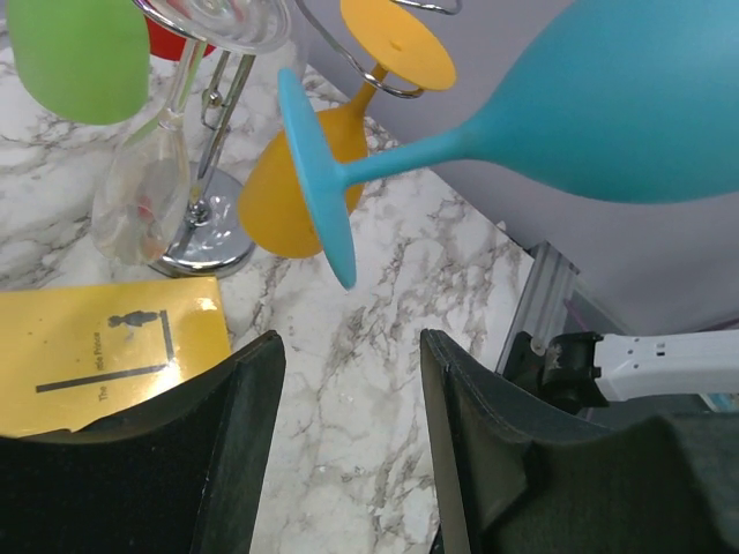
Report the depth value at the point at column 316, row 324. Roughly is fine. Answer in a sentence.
The estimated depth of the point at column 316, row 324 from the camera is 54cm.
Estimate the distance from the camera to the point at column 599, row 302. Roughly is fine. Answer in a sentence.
The image puts the point at column 599, row 302 at a depth of 82cm.
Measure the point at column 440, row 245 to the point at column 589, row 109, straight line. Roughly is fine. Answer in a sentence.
In the real scene, the point at column 440, row 245 and the point at column 589, row 109 are separated by 56cm, point to point.
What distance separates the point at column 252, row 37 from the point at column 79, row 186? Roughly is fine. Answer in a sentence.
The distance of the point at column 252, row 37 from the point at column 79, row 186 is about 37cm.
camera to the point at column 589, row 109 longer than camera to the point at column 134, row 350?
no
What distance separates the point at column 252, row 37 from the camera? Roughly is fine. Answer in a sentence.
The point at column 252, row 37 appears at a camera distance of 20cm.
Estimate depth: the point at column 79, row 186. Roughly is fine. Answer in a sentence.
The point at column 79, row 186 is at a depth of 47cm.
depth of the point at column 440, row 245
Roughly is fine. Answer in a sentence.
From where the picture was taken, the point at column 440, row 245 is about 69cm away.
